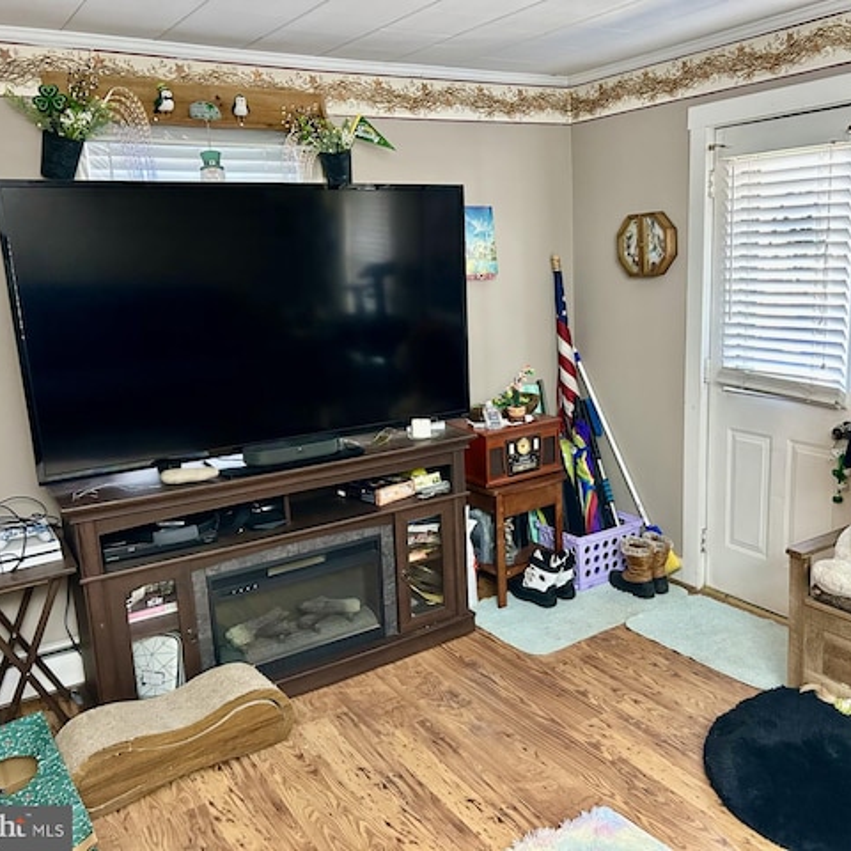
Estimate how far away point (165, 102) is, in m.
3.010
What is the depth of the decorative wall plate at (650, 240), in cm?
381.8
